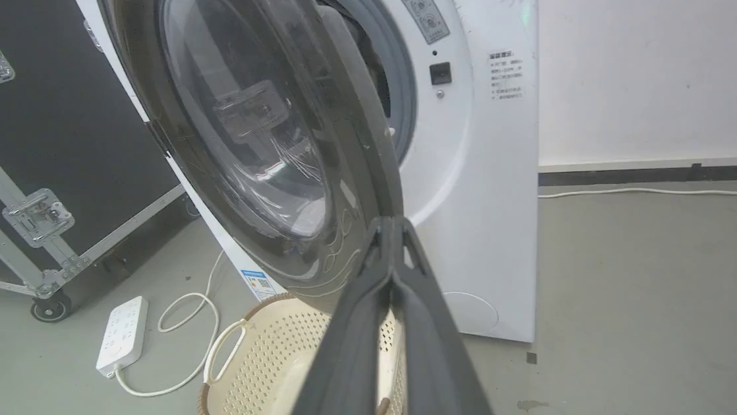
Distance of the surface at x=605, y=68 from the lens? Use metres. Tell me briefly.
Maybe 0.705 m.
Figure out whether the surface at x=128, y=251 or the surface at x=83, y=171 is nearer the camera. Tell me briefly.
The surface at x=83, y=171, by the look of it.
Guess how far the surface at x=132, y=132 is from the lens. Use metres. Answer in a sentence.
The depth is 1.112 m.
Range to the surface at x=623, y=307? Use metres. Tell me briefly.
Roughly 0.564 m.
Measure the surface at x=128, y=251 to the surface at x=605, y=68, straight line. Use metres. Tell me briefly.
Roughly 1.613 m.
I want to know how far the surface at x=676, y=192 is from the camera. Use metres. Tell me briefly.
Close to 0.744 m.
